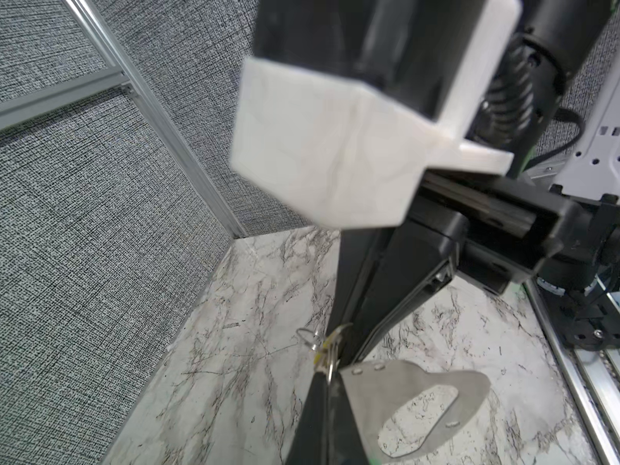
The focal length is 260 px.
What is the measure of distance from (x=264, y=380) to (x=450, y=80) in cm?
49.8

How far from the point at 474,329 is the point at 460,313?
0.03 metres

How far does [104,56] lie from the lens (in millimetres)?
614

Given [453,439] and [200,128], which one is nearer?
[453,439]

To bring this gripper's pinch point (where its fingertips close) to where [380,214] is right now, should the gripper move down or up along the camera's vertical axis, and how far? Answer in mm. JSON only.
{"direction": "up", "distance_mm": 56}

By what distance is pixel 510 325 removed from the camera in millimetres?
355

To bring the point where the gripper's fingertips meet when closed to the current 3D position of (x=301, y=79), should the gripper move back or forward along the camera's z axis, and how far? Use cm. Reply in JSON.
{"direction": "back", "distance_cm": 5.2}

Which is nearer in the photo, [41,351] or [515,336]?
[515,336]

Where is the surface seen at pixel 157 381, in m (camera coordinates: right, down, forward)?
(-0.313, 0.290, 0.551)

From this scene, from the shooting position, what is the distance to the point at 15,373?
0.44m

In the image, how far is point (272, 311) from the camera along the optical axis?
56.0cm

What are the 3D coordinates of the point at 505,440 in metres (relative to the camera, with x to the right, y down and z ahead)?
(0.222, 0.222, 0.276)

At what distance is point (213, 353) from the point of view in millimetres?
542

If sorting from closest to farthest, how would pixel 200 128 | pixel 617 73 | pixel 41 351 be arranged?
pixel 617 73, pixel 41 351, pixel 200 128

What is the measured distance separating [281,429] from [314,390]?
17 mm

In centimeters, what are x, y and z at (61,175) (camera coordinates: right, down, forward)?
(-46.5, -9.9, 52.2)

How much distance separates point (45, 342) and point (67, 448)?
0.17m

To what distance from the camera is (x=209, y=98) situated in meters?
0.65

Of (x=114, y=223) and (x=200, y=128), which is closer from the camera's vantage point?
(x=114, y=223)

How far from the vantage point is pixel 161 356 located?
620 millimetres

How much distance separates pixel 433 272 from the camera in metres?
0.10

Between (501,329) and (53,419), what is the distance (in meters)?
0.74

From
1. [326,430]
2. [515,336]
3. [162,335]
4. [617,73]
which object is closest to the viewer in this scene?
[326,430]

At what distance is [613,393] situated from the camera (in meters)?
0.27

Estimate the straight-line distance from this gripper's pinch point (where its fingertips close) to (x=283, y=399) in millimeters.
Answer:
381

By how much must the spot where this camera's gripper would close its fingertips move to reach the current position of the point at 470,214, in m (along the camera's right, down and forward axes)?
(0.061, -0.060, 0.010)

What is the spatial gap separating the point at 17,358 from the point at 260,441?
16.18 inches
